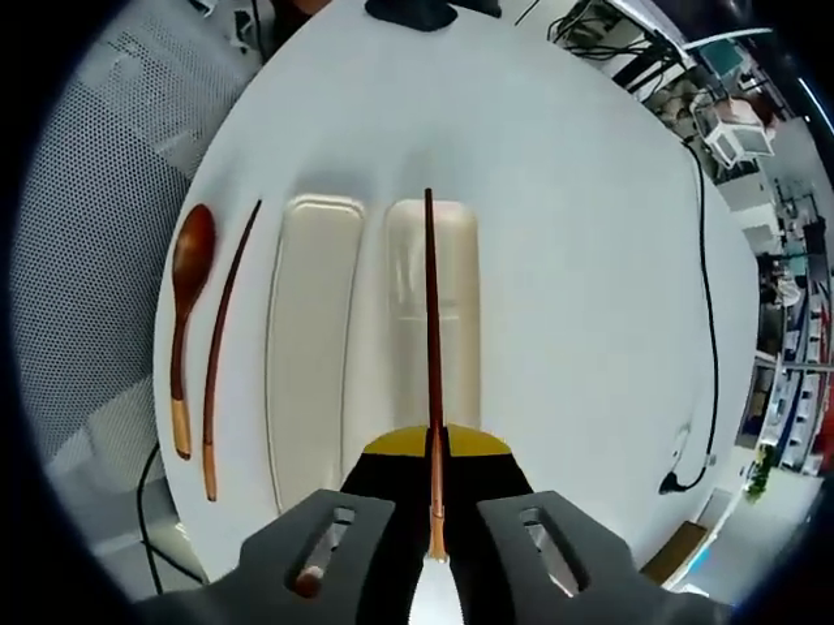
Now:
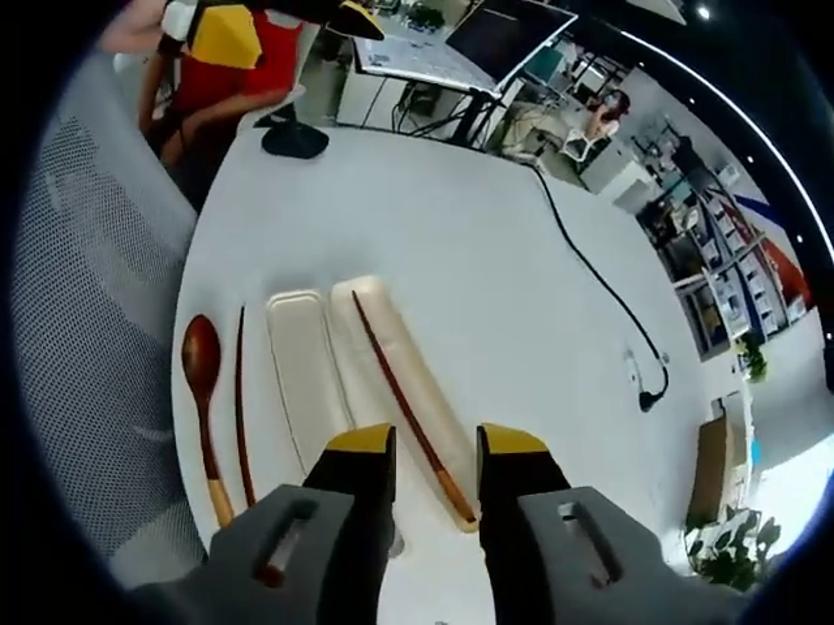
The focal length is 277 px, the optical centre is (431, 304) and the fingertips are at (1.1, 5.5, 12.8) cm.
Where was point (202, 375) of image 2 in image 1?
[187, 279]
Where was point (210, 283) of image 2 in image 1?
[234, 162]
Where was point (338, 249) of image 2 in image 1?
[422, 153]
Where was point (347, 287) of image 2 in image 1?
[420, 210]
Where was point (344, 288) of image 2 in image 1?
[414, 211]
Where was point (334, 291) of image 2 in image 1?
[394, 210]
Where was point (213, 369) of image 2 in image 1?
[201, 273]
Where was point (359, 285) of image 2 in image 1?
[440, 213]
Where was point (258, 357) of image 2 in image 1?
[257, 272]
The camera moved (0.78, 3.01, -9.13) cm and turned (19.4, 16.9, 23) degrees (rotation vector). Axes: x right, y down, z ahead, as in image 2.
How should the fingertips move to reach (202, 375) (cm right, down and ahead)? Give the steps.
Match in image 1: (187, 279)
Lens distortion: too large to triangulate
Depth by eye ≈ 15.7 cm
Right of the camera ≈ -18.1 cm
Down from the camera ≈ 5.7 cm
From the fingertips = (right, down, depth) − fingertips = (-18.1, 5.7, 15.7) − (1.1, 5.5, 12.8) = (-19.2, 0.2, 2.9) cm
Between the fingers? no
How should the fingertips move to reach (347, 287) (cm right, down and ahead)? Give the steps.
Match in image 1: (420, 210)
Lens distortion: small
With the camera's turn undone = (420, 210) rotated by (-19.4, -16.9, -23) degrees = (320, 331)
Disparity in y = 331 − 287 = 44 px
Pixels from centre = 331 − 304 = 27 px
Depth = (focal length × move down − pixels from centre × move ahead) / disparity = (277 × 3.01 − 27 × (-9.13)) / 44 = (833.77 − (-246.51)) / 44 = 1080.28 / 44 = 24.6 cm
Right of the camera ≈ -7.7 cm
Down from the camera ≈ -1.6 cm
From the fingertips = (right, down, depth) − fingertips = (-7.7, -1.6, 24.6) − (1.1, 5.5, 12.8) = (-8.8, -7.1, 11.8) cm
Between the fingers? no
